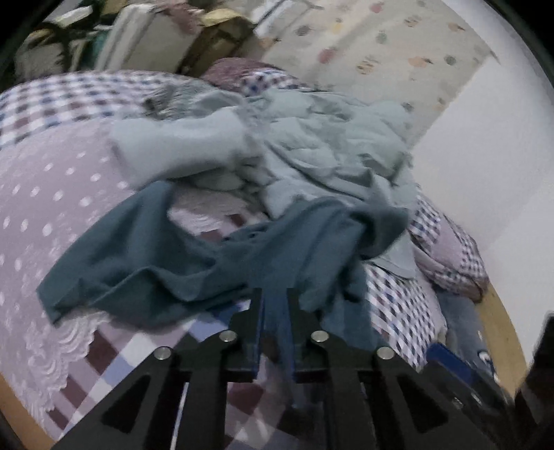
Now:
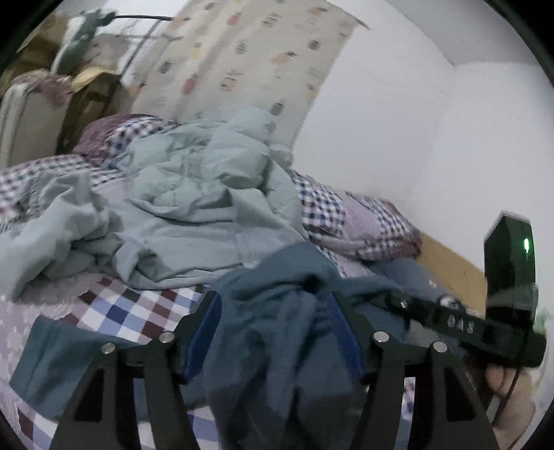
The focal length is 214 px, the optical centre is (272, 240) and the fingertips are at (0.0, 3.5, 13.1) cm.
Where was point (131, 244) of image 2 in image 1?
[285, 184]
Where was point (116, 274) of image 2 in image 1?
[263, 208]
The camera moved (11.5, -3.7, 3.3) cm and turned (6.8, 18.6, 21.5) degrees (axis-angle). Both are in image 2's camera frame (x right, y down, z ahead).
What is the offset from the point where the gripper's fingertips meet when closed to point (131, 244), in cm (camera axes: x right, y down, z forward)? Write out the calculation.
Match in image 1: (285, 184)
Lens distortion: too large to triangulate
Depth by eye ≈ 27.5 cm
Right of the camera ≈ -21.6 cm
Down from the camera ≈ 0.7 cm
From the fingertips = (right, down, depth) - fingertips = (-21.6, 0.7, 27.5) - (0.0, 3.5, 13.1) = (-21.6, -2.8, 14.4) cm
Between the fingers? no
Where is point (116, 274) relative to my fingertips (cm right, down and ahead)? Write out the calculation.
Match in image 1: (263, 208)
Lens distortion: too large to triangulate
Depth by eye ≈ 25.1 cm
Right of the camera ≈ -23.1 cm
Down from the camera ≈ 5.1 cm
From the fingertips = (right, down, depth) - fingertips = (-23.1, 5.1, 25.1) - (0.0, 3.5, 13.1) = (-23.1, 1.6, 12.0) cm
Between the fingers? no
